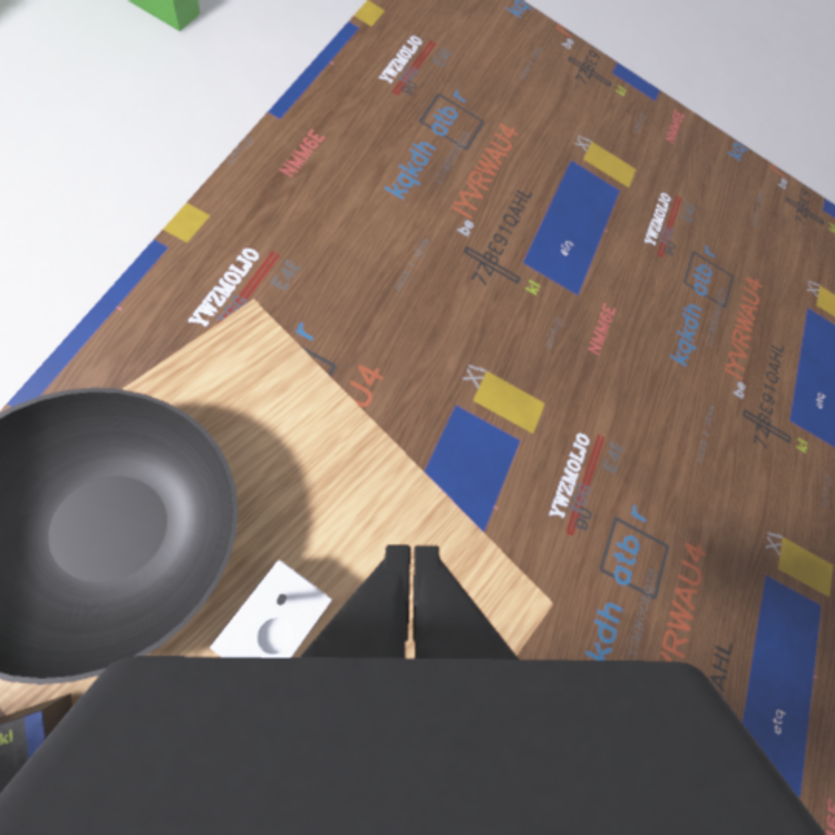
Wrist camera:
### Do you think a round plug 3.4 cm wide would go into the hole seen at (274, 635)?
No.

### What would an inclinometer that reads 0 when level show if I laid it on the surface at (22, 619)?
41°.

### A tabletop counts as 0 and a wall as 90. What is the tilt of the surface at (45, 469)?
33°.

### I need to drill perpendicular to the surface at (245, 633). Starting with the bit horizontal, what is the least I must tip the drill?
90°.

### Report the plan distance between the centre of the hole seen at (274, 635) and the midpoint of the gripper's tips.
6.3 cm.

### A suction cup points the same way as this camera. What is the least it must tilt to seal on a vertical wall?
69°.

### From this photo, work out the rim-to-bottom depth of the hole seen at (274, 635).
0.8 cm.

